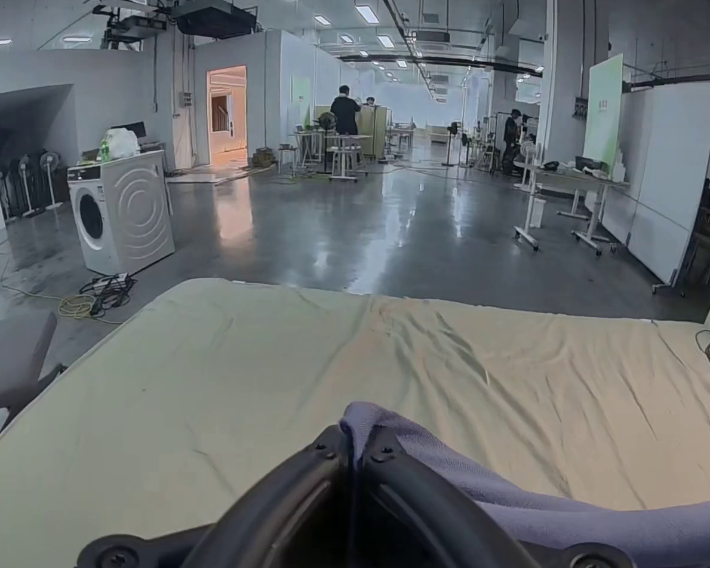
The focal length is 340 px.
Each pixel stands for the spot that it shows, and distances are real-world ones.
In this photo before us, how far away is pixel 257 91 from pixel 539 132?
18.225ft

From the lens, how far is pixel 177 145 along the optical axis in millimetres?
6177

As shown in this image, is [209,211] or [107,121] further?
[107,121]

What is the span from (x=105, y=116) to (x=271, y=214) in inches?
185.13

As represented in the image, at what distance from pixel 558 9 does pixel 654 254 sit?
14.953 ft

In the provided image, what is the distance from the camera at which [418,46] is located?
6.087 metres

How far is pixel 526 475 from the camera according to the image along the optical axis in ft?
1.509

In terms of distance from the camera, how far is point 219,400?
0.622 meters

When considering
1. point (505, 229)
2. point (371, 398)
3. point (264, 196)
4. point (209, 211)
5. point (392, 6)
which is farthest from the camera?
point (392, 6)

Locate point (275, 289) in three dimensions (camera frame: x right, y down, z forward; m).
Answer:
(-0.252, 0.017, 1.056)

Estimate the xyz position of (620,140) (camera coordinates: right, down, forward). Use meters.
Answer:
(3.102, -1.704, 2.939)

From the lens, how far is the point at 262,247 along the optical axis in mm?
2727

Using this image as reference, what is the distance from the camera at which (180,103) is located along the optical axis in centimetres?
593.3

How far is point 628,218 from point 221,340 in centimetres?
394.5

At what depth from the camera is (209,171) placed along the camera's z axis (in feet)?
20.894

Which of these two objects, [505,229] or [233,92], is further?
[233,92]

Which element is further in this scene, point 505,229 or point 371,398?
point 505,229

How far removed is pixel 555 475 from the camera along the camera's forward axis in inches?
17.70

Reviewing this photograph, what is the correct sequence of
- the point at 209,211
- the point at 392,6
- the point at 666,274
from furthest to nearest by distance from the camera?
the point at 392,6 > the point at 209,211 > the point at 666,274

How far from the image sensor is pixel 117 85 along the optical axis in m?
4.889

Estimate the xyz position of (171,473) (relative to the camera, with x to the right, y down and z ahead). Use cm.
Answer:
(-30.9, 31.5, 45.6)

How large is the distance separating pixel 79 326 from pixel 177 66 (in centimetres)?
661.2

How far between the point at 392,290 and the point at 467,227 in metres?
1.676
